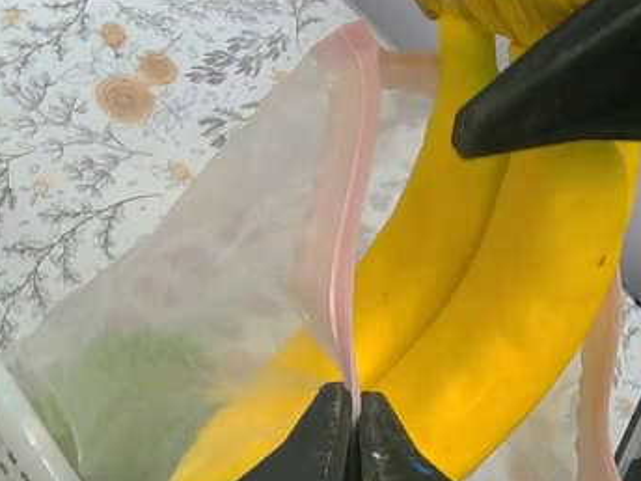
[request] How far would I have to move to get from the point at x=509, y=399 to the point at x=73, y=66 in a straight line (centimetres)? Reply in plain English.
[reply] It comes to 45.9 cm.
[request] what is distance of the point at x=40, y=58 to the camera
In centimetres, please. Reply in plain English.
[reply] That's 52.4 cm.
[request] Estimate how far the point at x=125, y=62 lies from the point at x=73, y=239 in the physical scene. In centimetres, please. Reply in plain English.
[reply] It's about 15.1 cm.
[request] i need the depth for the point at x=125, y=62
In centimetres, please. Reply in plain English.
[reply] Somewhere near 55.3 cm.
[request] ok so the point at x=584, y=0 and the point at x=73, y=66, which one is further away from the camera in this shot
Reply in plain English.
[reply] The point at x=73, y=66 lies farther out.
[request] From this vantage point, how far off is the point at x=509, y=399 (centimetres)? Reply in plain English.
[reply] Roughly 15.7 cm from the viewpoint.
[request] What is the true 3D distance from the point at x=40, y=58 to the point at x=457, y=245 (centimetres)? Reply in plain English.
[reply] That's roughly 43.6 cm.
